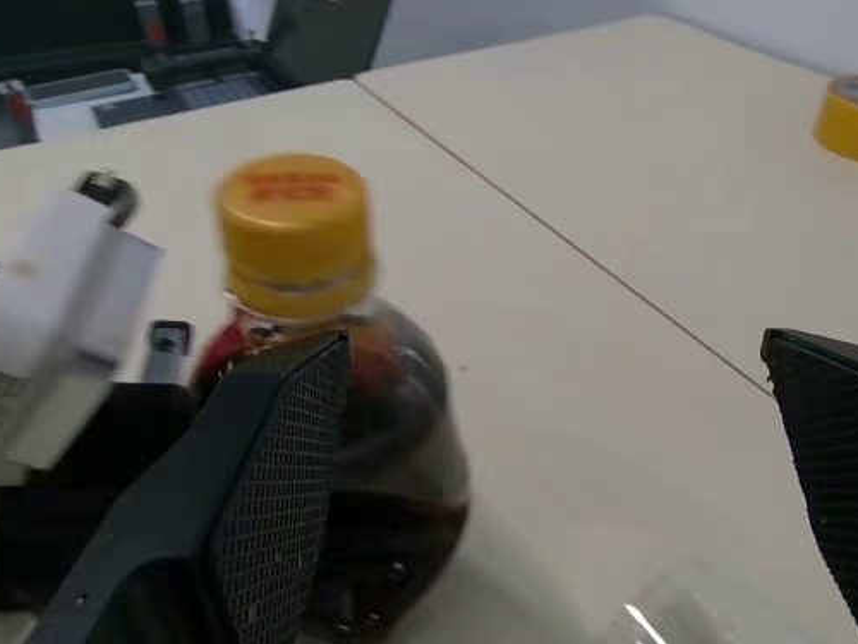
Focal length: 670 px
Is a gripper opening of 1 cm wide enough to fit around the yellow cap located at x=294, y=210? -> no
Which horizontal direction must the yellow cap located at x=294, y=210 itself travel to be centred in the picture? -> right
